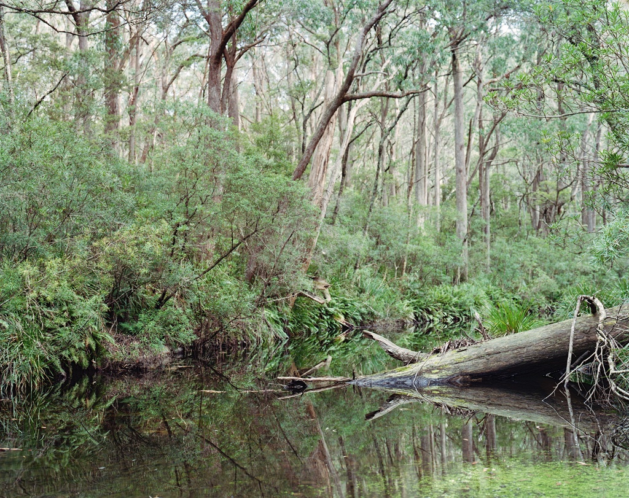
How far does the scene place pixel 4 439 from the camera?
16.6 feet

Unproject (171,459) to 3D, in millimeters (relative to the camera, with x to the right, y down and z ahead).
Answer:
(-1076, 1588, 4383)

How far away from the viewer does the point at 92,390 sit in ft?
23.9

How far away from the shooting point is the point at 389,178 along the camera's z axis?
23.8 metres

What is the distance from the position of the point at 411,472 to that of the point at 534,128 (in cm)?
1952

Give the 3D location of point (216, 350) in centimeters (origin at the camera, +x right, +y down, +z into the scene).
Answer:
(-175, 182, 1041)

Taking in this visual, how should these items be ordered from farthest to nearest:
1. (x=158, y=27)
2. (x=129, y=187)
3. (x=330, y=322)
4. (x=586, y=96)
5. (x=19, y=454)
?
1. (x=158, y=27)
2. (x=330, y=322)
3. (x=129, y=187)
4. (x=586, y=96)
5. (x=19, y=454)

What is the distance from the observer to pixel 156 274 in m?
8.95

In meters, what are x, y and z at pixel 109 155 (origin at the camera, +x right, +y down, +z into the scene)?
(-3.78, -1.72, 10.74)

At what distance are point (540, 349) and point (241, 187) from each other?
5.43 meters

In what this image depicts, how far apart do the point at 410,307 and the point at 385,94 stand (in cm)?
687

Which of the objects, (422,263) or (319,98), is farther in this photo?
(319,98)

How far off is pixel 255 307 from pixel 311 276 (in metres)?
2.38

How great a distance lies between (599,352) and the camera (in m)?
6.48

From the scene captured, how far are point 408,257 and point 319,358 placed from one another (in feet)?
31.8

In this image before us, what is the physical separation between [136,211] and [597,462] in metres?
6.82

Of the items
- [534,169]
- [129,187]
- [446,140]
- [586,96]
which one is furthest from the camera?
[446,140]

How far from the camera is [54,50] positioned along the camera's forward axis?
16.1 m

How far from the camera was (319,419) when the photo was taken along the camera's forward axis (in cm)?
564

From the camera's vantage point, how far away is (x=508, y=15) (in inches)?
688

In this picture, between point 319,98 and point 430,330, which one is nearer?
point 430,330

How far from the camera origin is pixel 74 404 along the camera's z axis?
6477mm

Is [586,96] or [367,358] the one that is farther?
[367,358]
